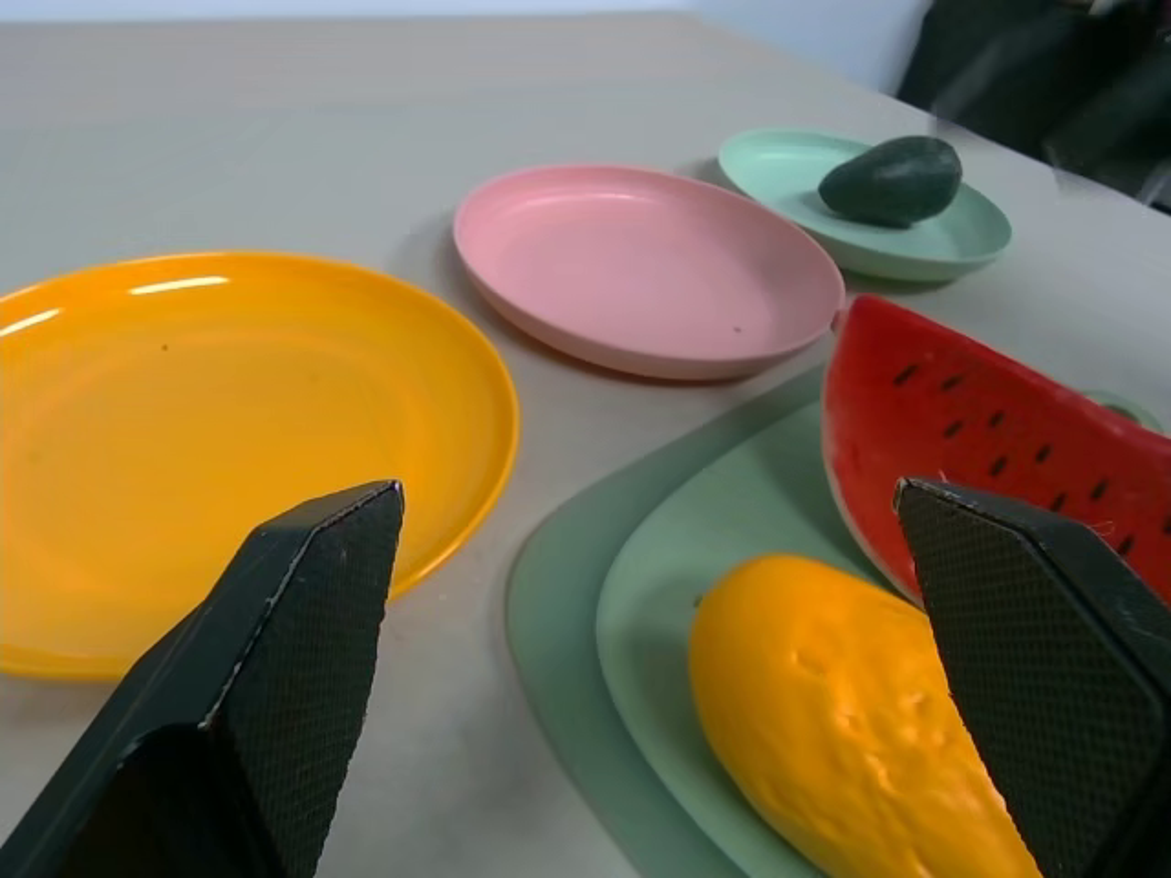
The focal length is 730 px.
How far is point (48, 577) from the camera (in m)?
0.190
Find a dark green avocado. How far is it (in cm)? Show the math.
Position in the image: (891, 180)
Endpoints: (837, 215), (956, 155)
Apparent size = √((956 − 837)² + (215 − 155)²) = 133 px
Physical size ≈ 7.7 cm
Depth = focal length × physical size ÷ apparent size = 730 × 7.7 ÷ 133 = 42.3 cm
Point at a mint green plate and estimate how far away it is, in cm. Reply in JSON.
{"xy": [952, 236], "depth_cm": 45.0}
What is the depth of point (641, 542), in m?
0.226
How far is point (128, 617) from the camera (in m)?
0.184
